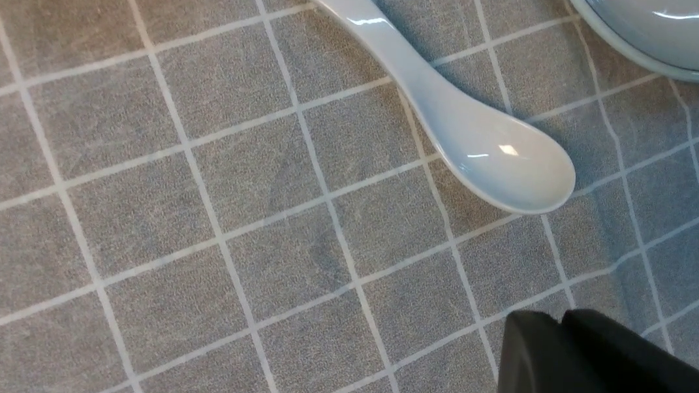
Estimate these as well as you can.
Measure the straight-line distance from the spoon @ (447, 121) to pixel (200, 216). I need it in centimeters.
That's roughly 11.3cm.
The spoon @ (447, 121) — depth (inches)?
I'd estimate 10.3in.
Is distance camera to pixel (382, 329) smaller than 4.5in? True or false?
False.
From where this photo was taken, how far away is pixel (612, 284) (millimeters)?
Estimated at 294mm.
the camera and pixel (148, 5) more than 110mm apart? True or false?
True.
